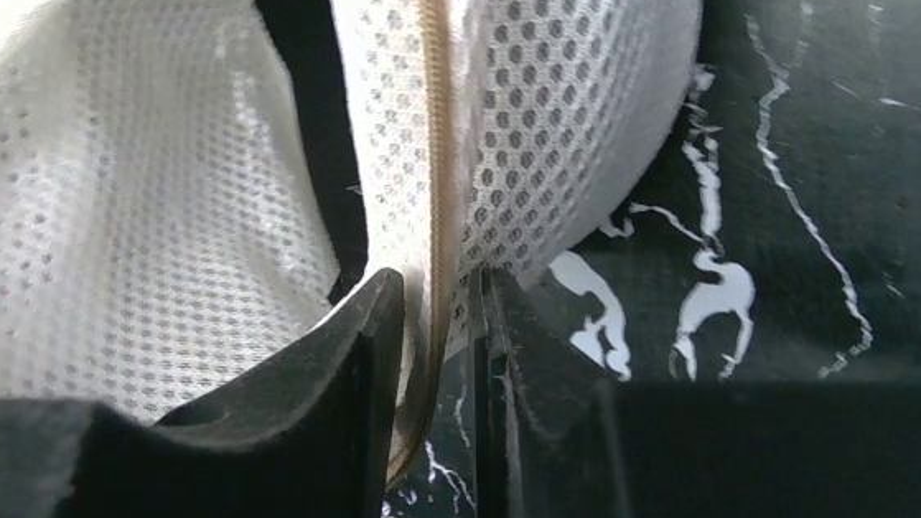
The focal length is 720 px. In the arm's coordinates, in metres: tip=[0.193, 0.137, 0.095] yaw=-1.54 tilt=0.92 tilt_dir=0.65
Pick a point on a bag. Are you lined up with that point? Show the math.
Bag: at (91, 249)
Going straight down, the gripper lands at: (609, 218)
Offset right in the picture ≈ -0.102 m
Offset up in the picture ≈ -0.004 m
Picture right, in the arm's axes = (cos(yaw), sin(yaw)) = (cos(-1.54), sin(-1.54)) = (0.031, -1.000)
Picture up, in the arm's axes = (-sin(yaw), cos(yaw)) = (1.000, 0.031)
Move = offset right × picture right + offset up × picture up = -0.102 × (0.031, -1.000) + (-0.004) × (1.000, 0.031) = (-0.007, 0.102) m
Target = tip + move = (0.193, 0.137) + (-0.007, 0.102) = (0.186, 0.239) m
Length of the move = √((-0.007)² + 0.102²) = 0.102 m
Lined up (within 0.02 m)? 0.102 ≥ 0.02, so no
